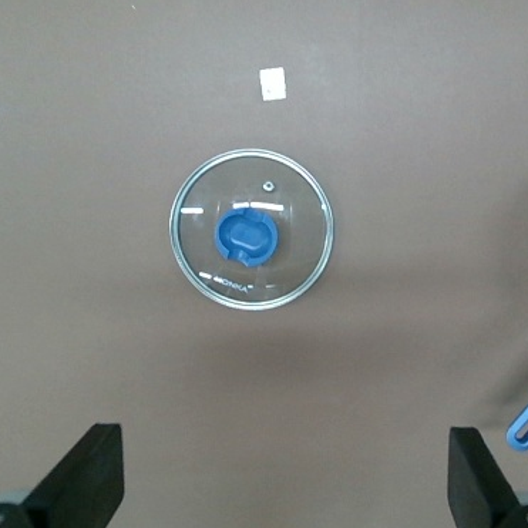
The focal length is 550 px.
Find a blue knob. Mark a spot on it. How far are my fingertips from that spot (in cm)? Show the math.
Where the fingertips would meet: pixel (288, 436), depth ≈ 16.4 cm
Blue knob: pixel (248, 229), depth ≈ 53.6 cm
Ahead = object depth − fingertip depth = 53.6 − 16.4 = 37.2 cm
Right of the fingertips ≈ -6.2 cm
Down from the fingertips ≈ -6.1 cm
Distance = √(ahead² + right² + down²) = √(37.2² + (-6.2)² + (-6.1)²) = 38.2 cm
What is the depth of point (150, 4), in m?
0.556
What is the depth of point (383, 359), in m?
0.610
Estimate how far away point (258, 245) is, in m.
0.536
